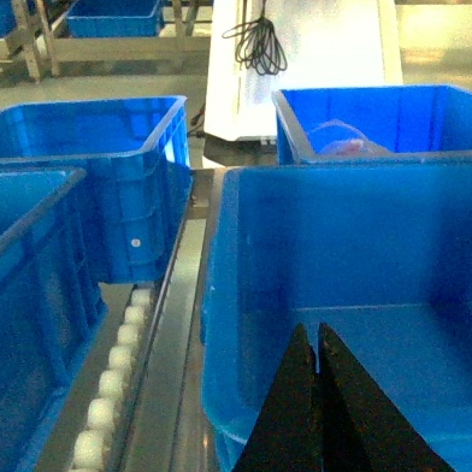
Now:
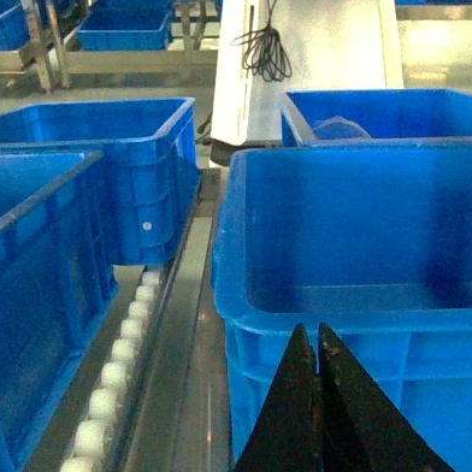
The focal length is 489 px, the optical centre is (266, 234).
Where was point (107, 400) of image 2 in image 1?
[94, 443]
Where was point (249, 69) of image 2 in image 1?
[243, 62]
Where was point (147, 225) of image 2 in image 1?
[136, 242]
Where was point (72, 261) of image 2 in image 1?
[54, 294]
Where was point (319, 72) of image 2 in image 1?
[315, 65]
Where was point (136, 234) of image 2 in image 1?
[125, 251]
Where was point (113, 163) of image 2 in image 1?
[98, 179]
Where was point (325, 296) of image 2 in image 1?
[323, 319]
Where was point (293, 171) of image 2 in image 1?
[289, 190]
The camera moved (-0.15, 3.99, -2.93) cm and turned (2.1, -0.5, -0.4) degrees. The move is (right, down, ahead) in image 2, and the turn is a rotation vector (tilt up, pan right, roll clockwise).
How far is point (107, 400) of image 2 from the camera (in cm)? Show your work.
Match in image 1: (94, 443)
Lens distortion: small
Corrected for the turn = (94, 443) rotated by (-2.1, 0.5, 0.4) degrees = (94, 463)
Shift in y = 463 - 400 = 63 px
Pixels from centre = 463 - 234 = 229 px
Depth = (focal length * move down - pixels from centre * move ahead) / shift = (489 * 3.99 - 229 * (-2.93)) / 63 = (1951.11 - (-670.97)) / 63 = 2622.08 / 63 = 41.6 cm
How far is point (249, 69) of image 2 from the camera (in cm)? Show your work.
Match in image 1: (243, 62)
Lens distortion: small
Corrected for the turn = (243, 62) rotated by (-2.1, 0.5, 0.4) degrees = (249, 82)
Shift in y = 82 - 69 = 13 px
Pixels from centre = 82 - 234 = -152 px
Depth = (focal length * move down - pixels from centre * move ahead) / shift = (489 * 3.99 - (-152) * (-2.93)) / 13 = (1951.11 - 445.36) / 13 = 1505.75 / 13 = 115.8 cm
